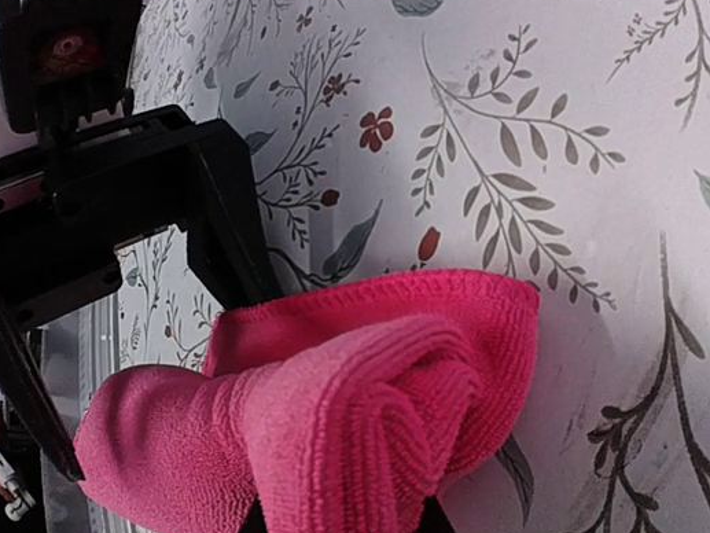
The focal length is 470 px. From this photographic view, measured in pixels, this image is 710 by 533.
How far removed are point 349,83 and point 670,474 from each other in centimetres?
15.9

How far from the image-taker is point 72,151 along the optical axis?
13.4 cm

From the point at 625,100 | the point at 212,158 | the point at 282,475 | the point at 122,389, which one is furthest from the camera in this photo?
the point at 212,158

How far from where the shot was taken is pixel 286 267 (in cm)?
17.6

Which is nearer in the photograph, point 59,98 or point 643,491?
point 643,491

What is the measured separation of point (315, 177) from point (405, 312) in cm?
8.0

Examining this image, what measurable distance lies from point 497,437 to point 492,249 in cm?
4.6

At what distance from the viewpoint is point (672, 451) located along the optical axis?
7.3 cm

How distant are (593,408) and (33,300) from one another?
178mm

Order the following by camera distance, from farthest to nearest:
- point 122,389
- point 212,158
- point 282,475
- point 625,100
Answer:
point 212,158
point 122,389
point 625,100
point 282,475

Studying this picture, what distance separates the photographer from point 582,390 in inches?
3.53

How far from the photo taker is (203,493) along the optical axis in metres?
0.096

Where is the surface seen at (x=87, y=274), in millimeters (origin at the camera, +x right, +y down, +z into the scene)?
(-101, 4, 157)

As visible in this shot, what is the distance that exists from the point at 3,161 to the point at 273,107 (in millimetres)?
122

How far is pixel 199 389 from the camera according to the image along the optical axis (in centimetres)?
11.1

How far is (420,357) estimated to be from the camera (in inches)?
3.12

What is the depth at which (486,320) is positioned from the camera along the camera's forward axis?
0.095 metres

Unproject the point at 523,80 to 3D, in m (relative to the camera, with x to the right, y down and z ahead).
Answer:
(0.045, -0.048, 0.111)

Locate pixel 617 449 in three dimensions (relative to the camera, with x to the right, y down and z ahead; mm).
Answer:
(54, 38, 81)

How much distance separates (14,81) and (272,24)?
0.174 m

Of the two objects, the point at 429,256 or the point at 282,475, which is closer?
the point at 282,475

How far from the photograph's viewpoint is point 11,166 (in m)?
0.124
